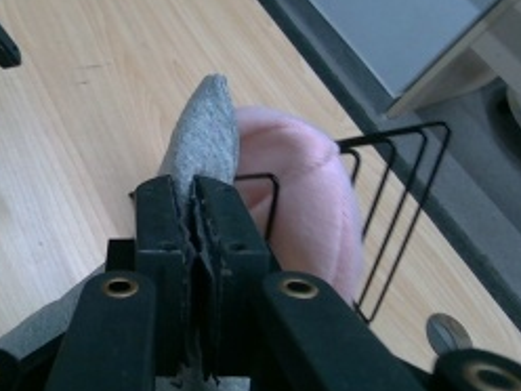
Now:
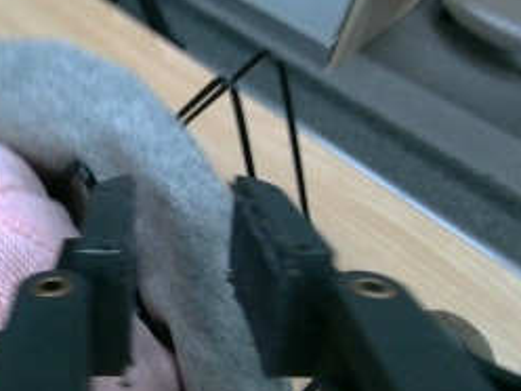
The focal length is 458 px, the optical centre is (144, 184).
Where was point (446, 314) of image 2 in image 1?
[451, 319]
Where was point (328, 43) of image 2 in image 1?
[393, 94]
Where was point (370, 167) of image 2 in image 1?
hidden
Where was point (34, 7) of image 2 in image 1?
out of view
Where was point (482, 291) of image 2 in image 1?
[479, 314]
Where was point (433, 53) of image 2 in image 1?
[479, 136]
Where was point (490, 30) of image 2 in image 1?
out of view
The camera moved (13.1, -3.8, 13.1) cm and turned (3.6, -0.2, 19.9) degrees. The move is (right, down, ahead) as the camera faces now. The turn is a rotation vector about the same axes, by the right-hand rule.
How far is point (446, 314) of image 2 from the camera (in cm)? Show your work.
Same point in image 1: (451, 319)
Lens distortion: small
Corrected for the turn = (451, 319) rotated by (-3.6, 0.2, -19.9) degrees = (490, 235)
Shift in y = 235 - 314 = -79 px
Pixels from centre = 235 - 184 = 51 px
Depth = (focal length * move down - pixels from centre * move ahead) / shift = (458 * (-3.8) - 51 * 13.1) / (-79) = (-1740.4 - 668.1) / (-79) = -2408.5 / (-79) = 30.5 cm
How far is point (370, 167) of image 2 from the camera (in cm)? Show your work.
Same point in image 1: hidden, so can't triangulate
Depth ≈ 114.6 cm
